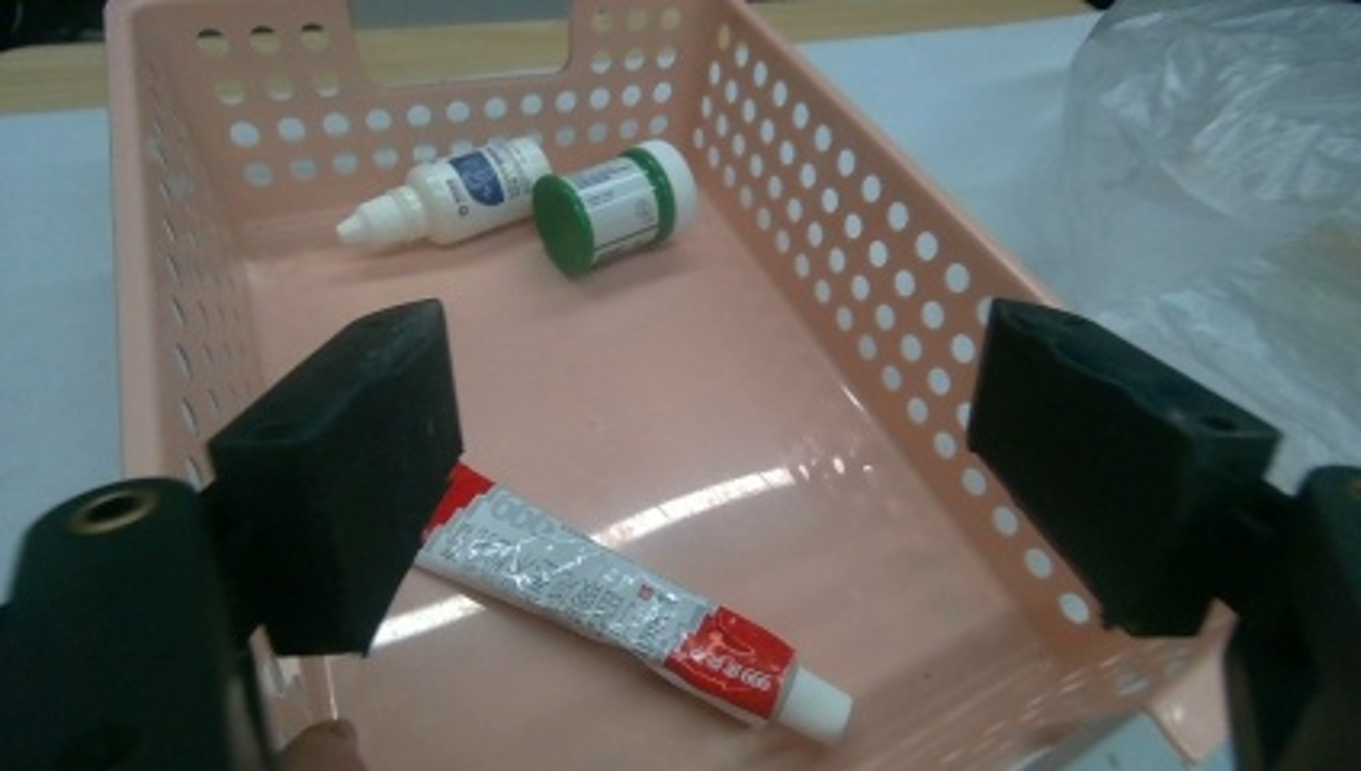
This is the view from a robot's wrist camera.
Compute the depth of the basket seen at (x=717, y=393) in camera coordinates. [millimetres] approximately 253mm
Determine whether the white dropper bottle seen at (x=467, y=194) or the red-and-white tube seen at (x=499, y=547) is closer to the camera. the red-and-white tube
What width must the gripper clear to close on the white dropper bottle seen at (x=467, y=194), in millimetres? approximately 29mm
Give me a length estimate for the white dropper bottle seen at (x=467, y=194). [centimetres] approximately 8.3cm
